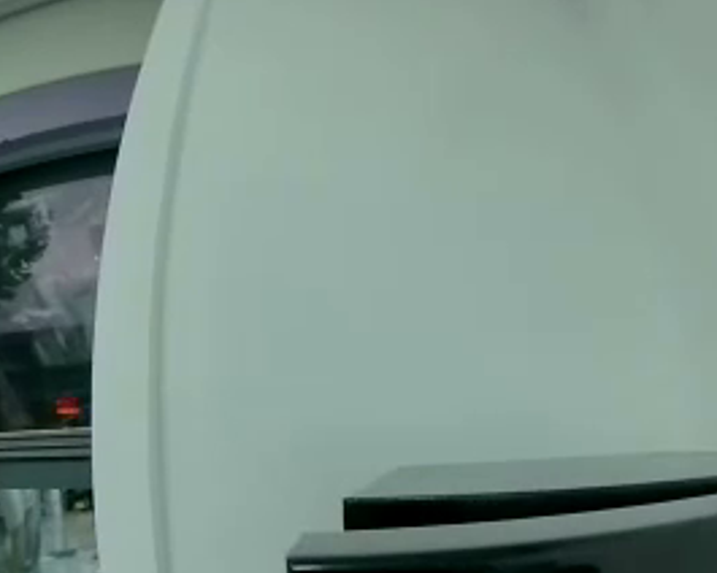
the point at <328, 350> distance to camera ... 58.6 centimeters
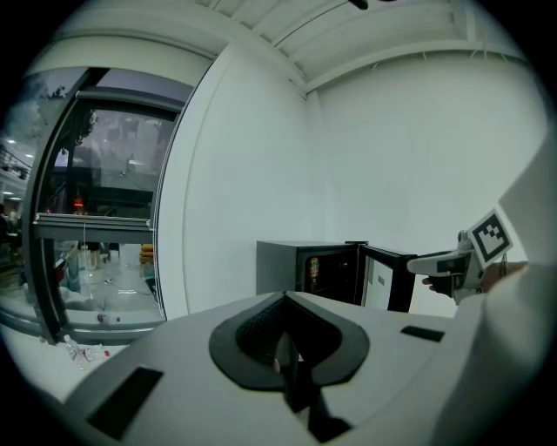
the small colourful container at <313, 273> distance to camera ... 62.1 centimeters
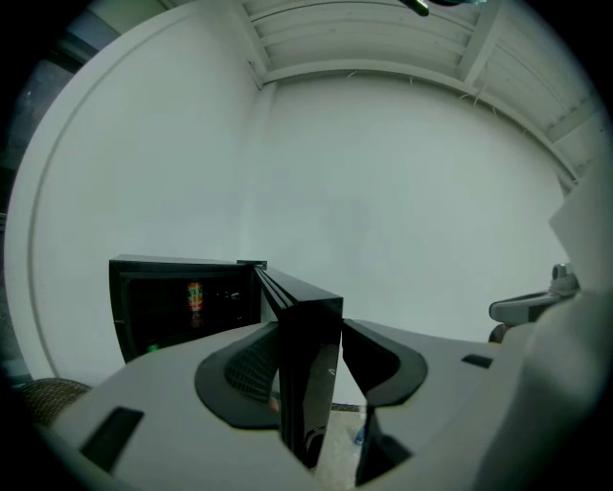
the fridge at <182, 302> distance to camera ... 36.2 centimeters
